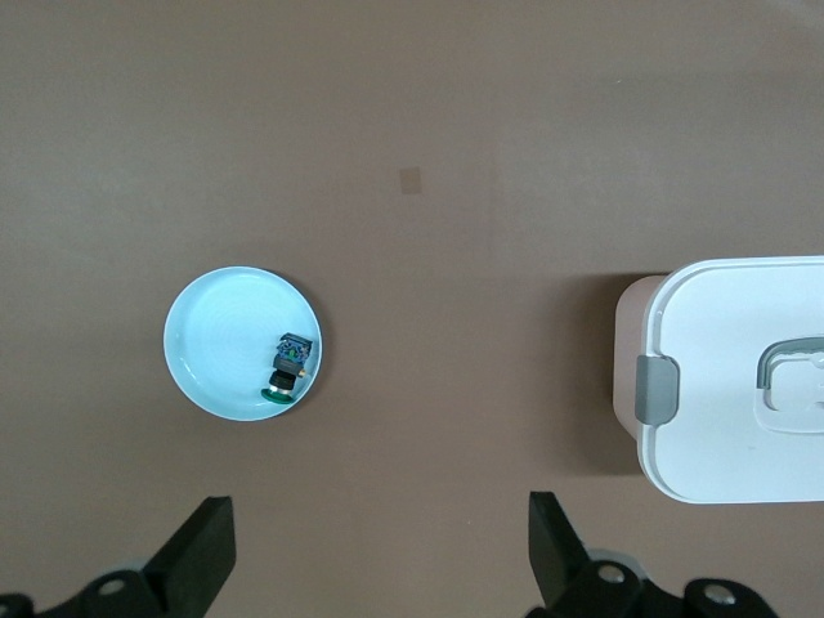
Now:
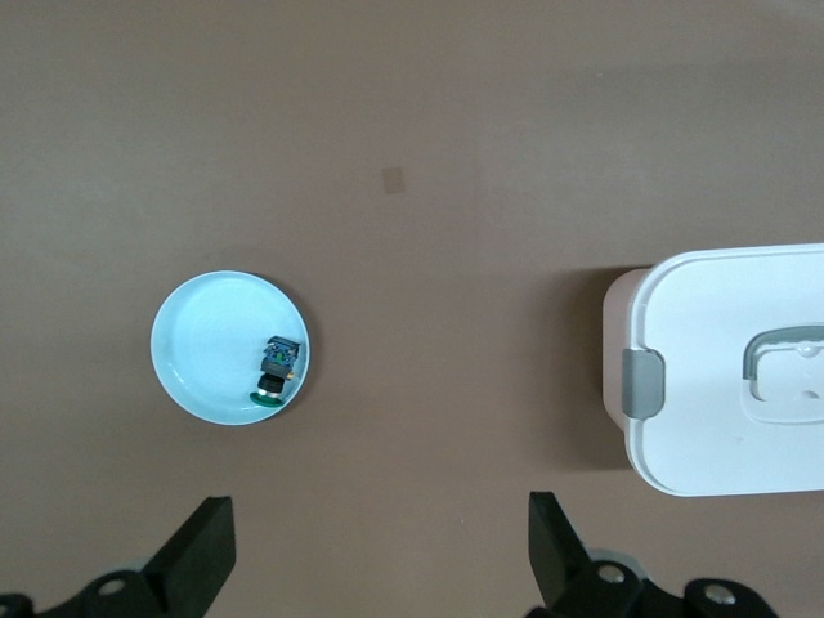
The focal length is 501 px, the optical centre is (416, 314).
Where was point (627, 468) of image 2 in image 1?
[638, 473]
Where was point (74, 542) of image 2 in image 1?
[80, 534]
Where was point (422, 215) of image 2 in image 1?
[438, 216]
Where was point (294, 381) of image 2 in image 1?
[305, 379]
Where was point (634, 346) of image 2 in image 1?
[649, 353]
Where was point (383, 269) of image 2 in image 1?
[397, 269]
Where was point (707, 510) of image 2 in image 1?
[713, 518]
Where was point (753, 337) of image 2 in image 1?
[768, 347]
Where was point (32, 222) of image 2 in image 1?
[49, 212]
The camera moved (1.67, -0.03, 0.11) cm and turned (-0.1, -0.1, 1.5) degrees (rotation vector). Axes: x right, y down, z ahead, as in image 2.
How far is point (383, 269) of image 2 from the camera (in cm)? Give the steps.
Same point in image 1: (397, 269)
Lens distortion: small
Without the rotation = (397, 269) rotated by (0.1, 0.1, -1.5) degrees = (397, 269)
Disparity in x = 397 − 383 = 14 px
Pixels from centre = 397 − 416 = -19 px
Depth = (focal length × move right − pixels from centre × move ahead) / disparity = (501 × 1.67 − (-19) × 0.11) / 14 = (836.67 − (-2.09)) / 14 = 838.76 / 14 = 59.9 cm
